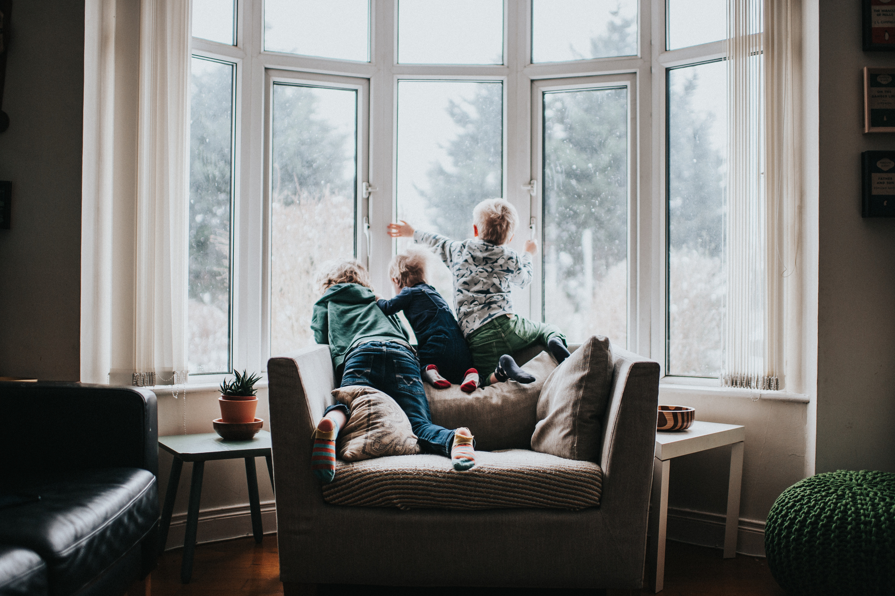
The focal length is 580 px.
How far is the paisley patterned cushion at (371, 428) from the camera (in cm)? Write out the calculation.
Opposite edges: (336, 446), (420, 446)
Physical size ≈ 26.0 cm
Size in pixels = 420 - 336 = 84 px
Distance from the camera = focal length * physical size / size in pixels = 580 * 26.0 / 84 = 179.5 cm
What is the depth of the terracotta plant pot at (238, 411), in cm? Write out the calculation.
Opposite edges: (219, 401), (257, 401)
Physical size ≈ 14.7 cm
Size in pixels = 257 - 219 = 38 px
Distance from the camera = focal length * physical size / size in pixels = 580 * 14.7 / 38 = 224.4 cm
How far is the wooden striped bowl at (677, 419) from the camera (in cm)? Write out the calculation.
Opposite edges: (657, 418), (694, 418)
Physical size ≈ 13.7 cm
Size in pixels = 694 - 657 = 37 px
Distance from the camera = focal length * physical size / size in pixels = 580 * 13.7 / 37 = 214.8 cm
